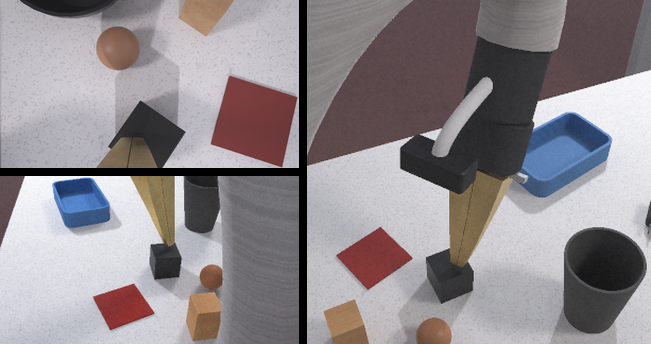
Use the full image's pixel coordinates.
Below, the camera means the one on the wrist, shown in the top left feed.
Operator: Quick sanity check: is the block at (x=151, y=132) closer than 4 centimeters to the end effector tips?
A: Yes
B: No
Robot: A
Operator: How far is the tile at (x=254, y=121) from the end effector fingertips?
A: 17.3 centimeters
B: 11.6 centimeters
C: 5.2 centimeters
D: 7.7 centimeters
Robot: B
